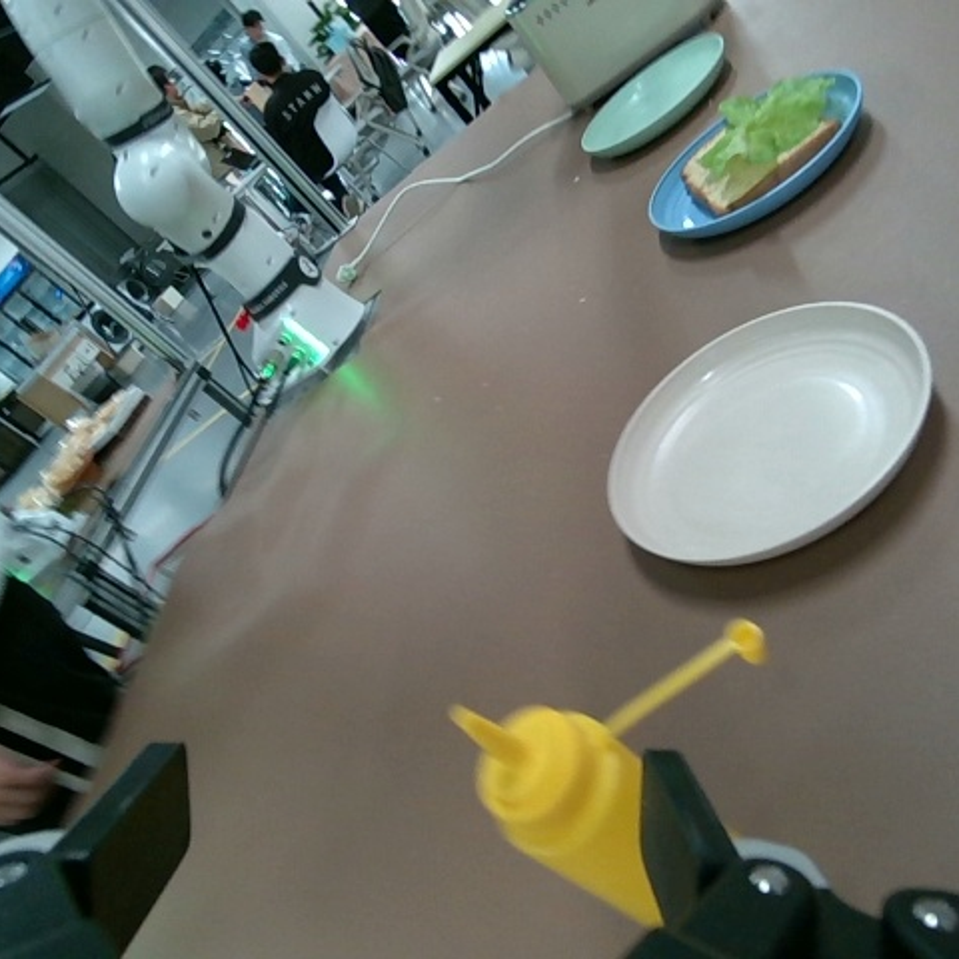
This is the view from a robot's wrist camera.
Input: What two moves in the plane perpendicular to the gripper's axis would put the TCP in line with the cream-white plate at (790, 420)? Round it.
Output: 21 cm to the right / 6 cm up
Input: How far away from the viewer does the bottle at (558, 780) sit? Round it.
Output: approx. 23 cm
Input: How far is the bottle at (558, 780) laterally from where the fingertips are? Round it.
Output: 4 cm to the right
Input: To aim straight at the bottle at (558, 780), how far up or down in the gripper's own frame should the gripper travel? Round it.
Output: 4 cm down
